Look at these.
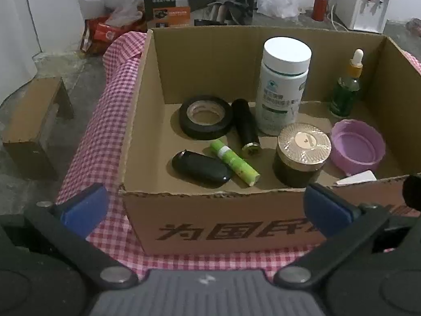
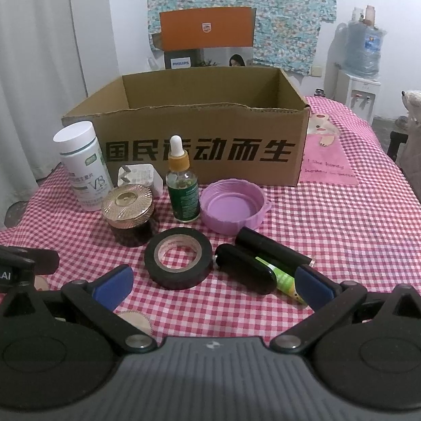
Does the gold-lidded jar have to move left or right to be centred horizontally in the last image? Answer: right
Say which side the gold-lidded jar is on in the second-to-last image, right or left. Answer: right
